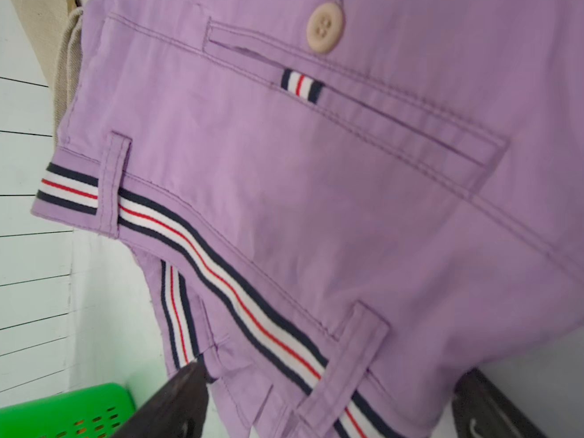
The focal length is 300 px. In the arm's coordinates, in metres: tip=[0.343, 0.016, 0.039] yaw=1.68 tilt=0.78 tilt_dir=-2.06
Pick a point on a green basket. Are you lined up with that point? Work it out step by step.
Green basket: at (36, 437)
Where the gripper would land if lowered vertically: (342, 374)
Error right in the picture ≈ -0.250 m
Error up in the picture ≈ -0.117 m
Picture right, in the arm's axes = (cos(yaw), sin(yaw)) = (cos(1.68), sin(1.68)) = (-0.109, 0.994)
Picture up, in the arm's axes = (-sin(yaw), cos(yaw)) = (-0.994, -0.109)
Move = error right × picture right + error up × picture up = -0.250 × (-0.109, 0.994) + (-0.117) × (-0.994, -0.109) = (0.144, -0.236) m
Target = tip + move = (0.343, 0.016) + (0.144, -0.236) = (0.487, -0.220) m
Length of the move = √(0.144² + (-0.236)²) = 0.276 m
Lined up (within 0.02 m)? 0.276 ≥ 0.02, so no
